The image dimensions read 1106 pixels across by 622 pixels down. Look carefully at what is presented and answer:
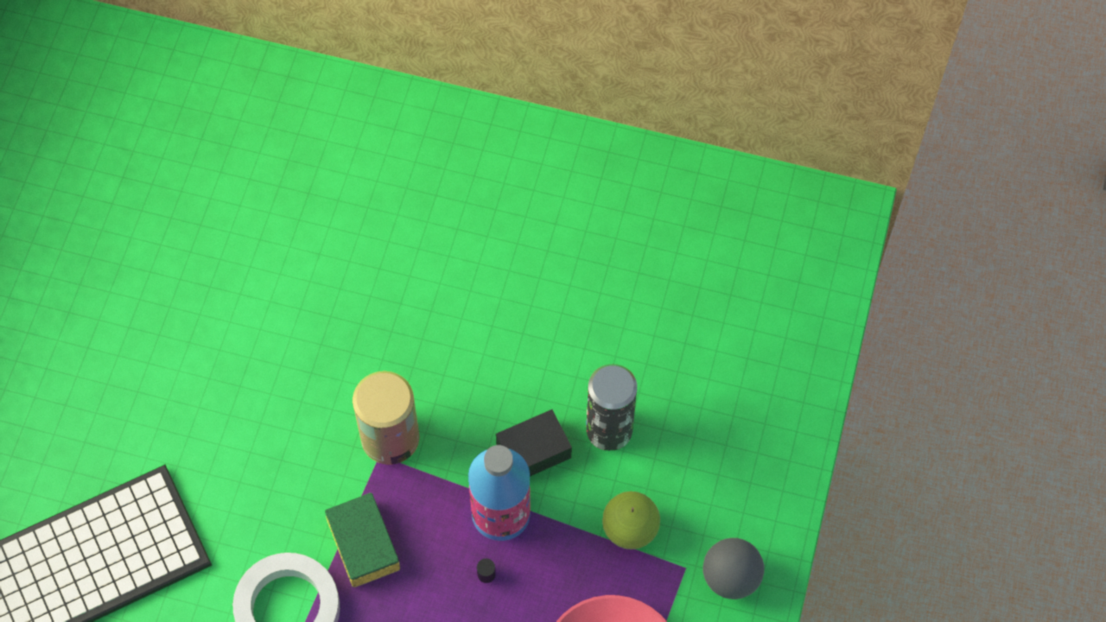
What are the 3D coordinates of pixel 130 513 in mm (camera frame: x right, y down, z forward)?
(-468, 224, 2354)

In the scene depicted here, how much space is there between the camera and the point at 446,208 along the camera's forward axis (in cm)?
253.4

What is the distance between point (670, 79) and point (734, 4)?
0.624 ft

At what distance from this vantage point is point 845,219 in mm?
2530

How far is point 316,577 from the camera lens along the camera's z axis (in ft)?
7.596

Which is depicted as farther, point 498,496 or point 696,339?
point 696,339

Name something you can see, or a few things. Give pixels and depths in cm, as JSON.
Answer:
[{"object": "ball", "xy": [734, 568], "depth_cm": 228.0}, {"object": "can", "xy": [386, 417], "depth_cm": 228.9}]

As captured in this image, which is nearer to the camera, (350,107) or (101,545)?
(101,545)

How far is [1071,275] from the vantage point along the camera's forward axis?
3.443 metres

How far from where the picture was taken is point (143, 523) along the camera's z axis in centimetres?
234.9

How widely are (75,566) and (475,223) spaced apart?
610 mm

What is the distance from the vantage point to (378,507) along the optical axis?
2.342 meters

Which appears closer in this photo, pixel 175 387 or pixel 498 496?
pixel 498 496

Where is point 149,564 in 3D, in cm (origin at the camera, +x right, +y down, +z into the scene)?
(-44.3, 27.8, 233.2)

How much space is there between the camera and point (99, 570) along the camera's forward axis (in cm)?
232.9

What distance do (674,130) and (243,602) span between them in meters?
0.766

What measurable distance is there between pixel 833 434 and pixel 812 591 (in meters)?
0.855

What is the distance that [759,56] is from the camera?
2.369 metres
